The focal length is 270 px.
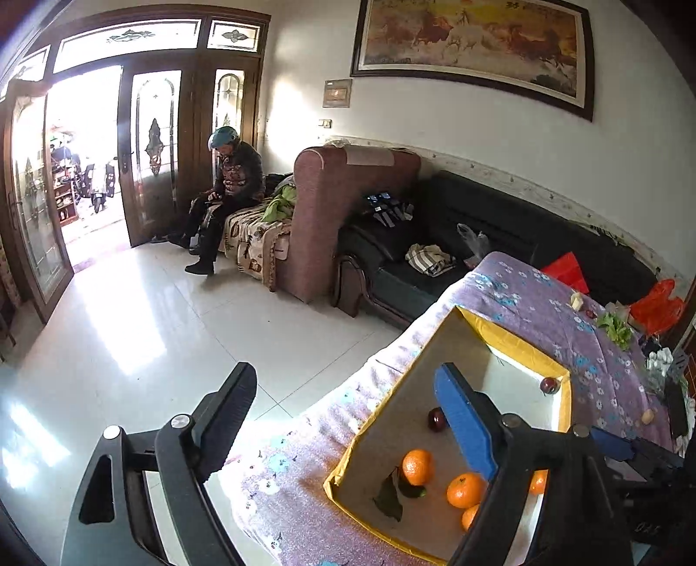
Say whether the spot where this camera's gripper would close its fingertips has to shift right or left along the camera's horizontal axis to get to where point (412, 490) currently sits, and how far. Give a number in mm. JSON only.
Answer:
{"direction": "right", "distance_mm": 60}

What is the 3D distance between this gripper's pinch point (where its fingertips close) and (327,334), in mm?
1312

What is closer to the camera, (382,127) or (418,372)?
(418,372)

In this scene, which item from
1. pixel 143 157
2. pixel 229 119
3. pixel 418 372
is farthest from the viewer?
pixel 229 119

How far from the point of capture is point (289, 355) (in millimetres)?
1276

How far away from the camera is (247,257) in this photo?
1.70m

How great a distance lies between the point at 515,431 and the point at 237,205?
2099 mm

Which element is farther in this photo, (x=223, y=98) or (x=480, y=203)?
(x=223, y=98)

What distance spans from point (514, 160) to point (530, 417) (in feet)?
5.54

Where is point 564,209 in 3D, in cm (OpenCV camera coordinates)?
(137.4, -52.7, 120.6)

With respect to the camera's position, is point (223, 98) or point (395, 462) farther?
point (223, 98)

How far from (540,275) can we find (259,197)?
1957 mm

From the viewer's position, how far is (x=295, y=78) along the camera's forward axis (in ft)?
6.75

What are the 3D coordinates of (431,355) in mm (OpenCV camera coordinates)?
(111, 83, 334)

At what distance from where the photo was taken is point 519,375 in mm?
323

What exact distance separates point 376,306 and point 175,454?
53.65 inches

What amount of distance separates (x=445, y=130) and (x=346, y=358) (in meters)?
1.62

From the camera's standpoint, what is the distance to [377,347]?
4.553 feet

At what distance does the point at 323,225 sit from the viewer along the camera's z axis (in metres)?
1.31

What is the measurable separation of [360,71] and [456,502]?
249.6 centimetres

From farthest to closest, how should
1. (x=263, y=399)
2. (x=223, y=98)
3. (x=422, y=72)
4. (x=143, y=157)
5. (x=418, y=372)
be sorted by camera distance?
(x=223, y=98) > (x=143, y=157) > (x=422, y=72) > (x=263, y=399) > (x=418, y=372)

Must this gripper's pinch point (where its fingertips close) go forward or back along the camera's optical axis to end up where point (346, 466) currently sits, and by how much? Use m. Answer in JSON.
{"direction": "forward", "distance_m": 0.047}

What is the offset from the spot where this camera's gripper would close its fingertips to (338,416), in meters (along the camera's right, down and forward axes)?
(-0.008, 0.093, 0.126)

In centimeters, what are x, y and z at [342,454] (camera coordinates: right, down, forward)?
(-0.4, 15.1, 21.9)

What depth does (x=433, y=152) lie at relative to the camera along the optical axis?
165.1cm

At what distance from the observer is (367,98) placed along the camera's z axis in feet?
5.76

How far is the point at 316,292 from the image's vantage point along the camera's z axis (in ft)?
5.12
